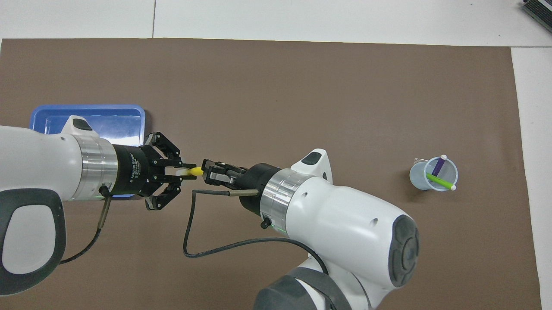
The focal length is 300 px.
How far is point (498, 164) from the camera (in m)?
0.886
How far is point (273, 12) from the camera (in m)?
0.947
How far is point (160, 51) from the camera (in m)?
0.925
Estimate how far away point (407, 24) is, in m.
0.944
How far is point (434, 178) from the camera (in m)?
0.813
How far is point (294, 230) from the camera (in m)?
0.351
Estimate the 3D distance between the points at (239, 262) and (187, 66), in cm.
61.4
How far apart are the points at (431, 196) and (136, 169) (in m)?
0.795
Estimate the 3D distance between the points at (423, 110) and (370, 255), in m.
0.753
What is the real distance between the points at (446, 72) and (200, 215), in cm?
87.6
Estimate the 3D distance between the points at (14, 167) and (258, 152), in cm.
61.8
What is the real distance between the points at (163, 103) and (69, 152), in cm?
57.0
